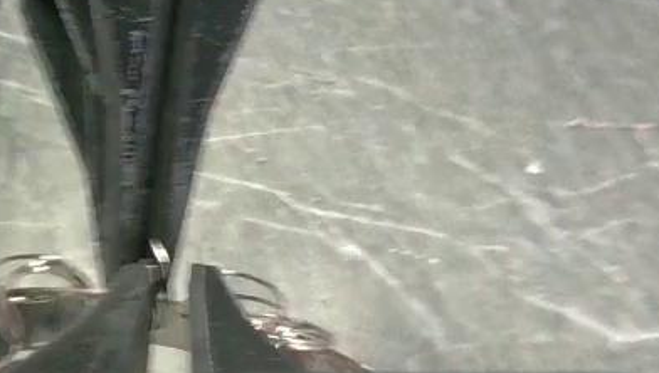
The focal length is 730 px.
Q: What's nearer the camera in this picture, the point at <247, 271> or the point at <411, 157>?
1. the point at <411, 157>
2. the point at <247, 271>
A: 2. the point at <247, 271>
Q: Is the point at <323, 232> at less than 110 centimeters from the camera?
1. Yes
2. No
A: 1. Yes
Q: I want to know how far the point at <247, 271> is from the point at <323, 232>.
1. 6.7 centimeters
2. 11.6 centimeters
A: 1. 6.7 centimeters
Q: what depth is the point at <303, 195> at
1. 90.6 centimeters
2. 54.8 centimeters
3. 150.0 centimeters
A: 2. 54.8 centimeters
Q: Does the gap between the lens and the point at <486, 294> exceed 30 centimeters?
1. No
2. Yes
A: 2. Yes
Q: the camera and the point at <469, 125> less than 200 centimeters apart?
1. Yes
2. No
A: 1. Yes
